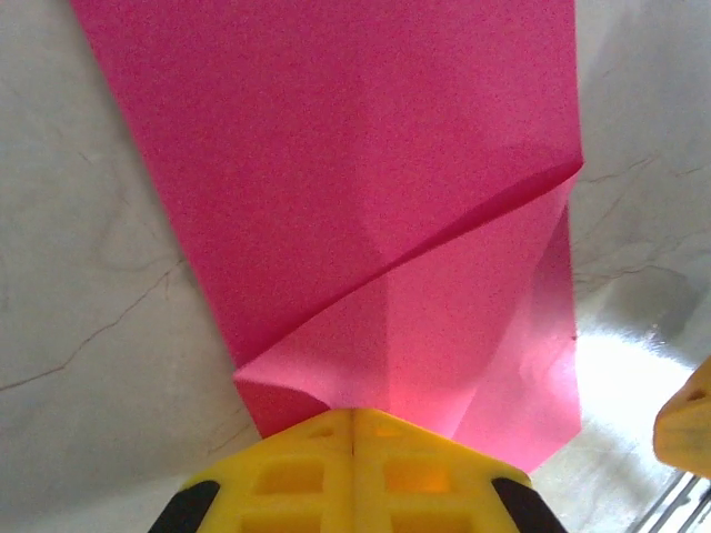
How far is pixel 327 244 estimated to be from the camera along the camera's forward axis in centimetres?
8.5

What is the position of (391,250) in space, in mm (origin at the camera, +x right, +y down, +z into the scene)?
(9, -4, 92)

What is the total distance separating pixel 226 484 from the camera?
63 mm

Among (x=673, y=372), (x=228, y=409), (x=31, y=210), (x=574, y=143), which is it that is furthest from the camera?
(x=673, y=372)

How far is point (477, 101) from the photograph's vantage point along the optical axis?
9.3 centimetres

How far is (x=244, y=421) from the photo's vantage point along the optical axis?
0.281ft

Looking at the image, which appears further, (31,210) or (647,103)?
(647,103)

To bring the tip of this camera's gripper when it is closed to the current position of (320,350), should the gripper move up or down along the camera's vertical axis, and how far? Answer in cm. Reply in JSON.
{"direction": "up", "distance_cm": 1.8}

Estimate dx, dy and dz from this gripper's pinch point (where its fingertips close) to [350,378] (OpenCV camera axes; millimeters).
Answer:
(-1, -11, 1)

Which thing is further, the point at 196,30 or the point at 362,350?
the point at 362,350

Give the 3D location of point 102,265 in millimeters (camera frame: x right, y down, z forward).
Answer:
(-38, 0, 67)

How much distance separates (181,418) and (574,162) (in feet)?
0.365

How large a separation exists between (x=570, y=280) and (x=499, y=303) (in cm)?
2.9

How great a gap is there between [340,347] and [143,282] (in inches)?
1.59

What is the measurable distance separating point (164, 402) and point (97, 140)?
45mm

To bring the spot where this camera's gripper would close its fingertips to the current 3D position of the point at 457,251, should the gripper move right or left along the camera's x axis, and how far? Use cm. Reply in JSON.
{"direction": "right", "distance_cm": 2.4}

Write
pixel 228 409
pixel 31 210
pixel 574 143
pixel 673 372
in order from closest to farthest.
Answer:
pixel 31 210, pixel 228 409, pixel 574 143, pixel 673 372

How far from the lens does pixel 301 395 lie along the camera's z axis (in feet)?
0.291

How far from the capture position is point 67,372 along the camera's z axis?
68 millimetres

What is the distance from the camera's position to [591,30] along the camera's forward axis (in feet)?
0.346

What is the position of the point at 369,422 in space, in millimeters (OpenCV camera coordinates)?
(4, 29, 82)

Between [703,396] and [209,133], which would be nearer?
[209,133]

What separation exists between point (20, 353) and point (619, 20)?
0.147m

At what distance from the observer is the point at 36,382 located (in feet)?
0.217

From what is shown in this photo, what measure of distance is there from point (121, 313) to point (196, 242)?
16 millimetres

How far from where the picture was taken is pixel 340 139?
8.0cm

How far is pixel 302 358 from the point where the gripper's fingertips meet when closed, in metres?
0.021
